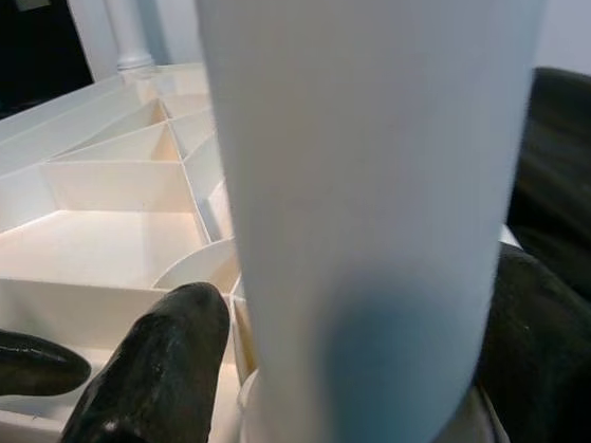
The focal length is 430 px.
Input: What's the distance from my viewpoint to the spot at x=316, y=402 (millimetres)?
Output: 65
Input: What's the distance from my viewpoint to the spot at x=159, y=82 (millimetres)?
Output: 552
Input: What's the distance from my viewpoint to the spot at x=491, y=430 (millimetres)?
Output: 76
